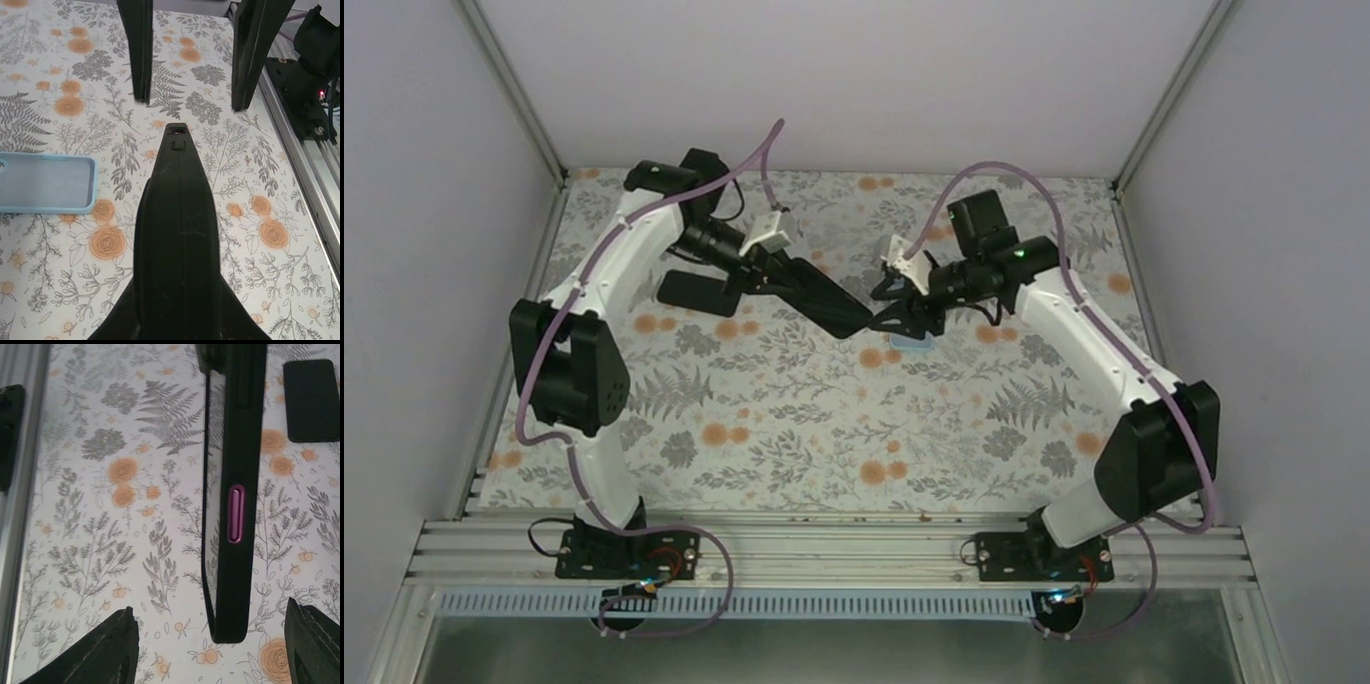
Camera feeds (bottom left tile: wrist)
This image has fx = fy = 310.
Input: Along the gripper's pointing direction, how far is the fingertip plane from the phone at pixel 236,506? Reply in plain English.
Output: The gripper's remaining advance to be level with the phone at pixel 236,506 is 16 mm.
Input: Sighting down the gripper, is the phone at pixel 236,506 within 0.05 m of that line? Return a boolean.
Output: true
